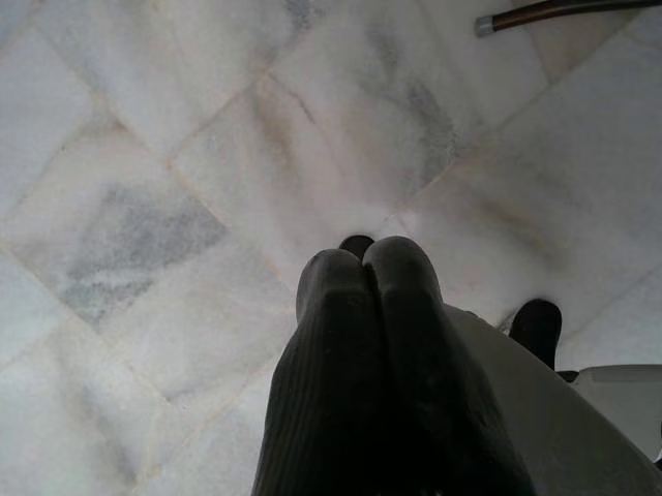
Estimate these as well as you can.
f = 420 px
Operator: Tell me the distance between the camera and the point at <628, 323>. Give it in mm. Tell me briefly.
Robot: 626 mm or so.
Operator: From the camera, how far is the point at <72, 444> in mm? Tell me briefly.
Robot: The depth is 634 mm.
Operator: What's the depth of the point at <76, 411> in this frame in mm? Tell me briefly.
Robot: Approximately 630 mm.
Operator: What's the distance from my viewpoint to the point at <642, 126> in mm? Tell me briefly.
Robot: Maybe 612 mm.
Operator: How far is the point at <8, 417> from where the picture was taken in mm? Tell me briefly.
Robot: 629 mm.
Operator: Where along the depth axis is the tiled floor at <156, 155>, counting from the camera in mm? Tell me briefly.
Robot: Roughly 607 mm from the viewpoint.
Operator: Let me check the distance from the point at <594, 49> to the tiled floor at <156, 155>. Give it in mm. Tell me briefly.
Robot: Somewhere around 655 mm.
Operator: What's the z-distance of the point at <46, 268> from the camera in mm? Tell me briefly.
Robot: Around 617 mm.
